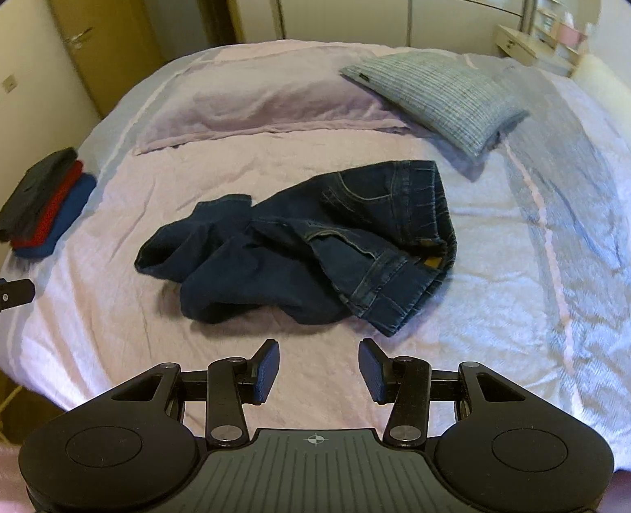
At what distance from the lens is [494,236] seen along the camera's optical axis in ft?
1.632

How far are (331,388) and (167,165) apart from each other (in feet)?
2.153

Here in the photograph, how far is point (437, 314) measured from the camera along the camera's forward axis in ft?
1.392

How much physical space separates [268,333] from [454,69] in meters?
0.744

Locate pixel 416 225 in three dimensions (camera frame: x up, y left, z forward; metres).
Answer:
(0.050, -0.159, 0.462)

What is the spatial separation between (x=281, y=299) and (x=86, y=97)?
2.028 meters

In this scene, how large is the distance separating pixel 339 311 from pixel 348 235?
10.7 centimetres

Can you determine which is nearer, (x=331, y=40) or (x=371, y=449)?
(x=371, y=449)

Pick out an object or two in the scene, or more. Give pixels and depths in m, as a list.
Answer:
- jeans (316, 251): 0.396 m
- bed (499, 316): 0.410 m

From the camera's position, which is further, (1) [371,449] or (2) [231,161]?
(2) [231,161]

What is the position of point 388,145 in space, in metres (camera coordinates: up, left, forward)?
(0.258, -0.168, 0.656)

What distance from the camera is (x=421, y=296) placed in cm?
39.7

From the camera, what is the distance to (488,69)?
85.3cm

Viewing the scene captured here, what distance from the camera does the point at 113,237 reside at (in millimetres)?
582

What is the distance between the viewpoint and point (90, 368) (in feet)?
1.256

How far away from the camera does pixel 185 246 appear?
0.408 m

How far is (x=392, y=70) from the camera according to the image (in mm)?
626

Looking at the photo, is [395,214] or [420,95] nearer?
[395,214]
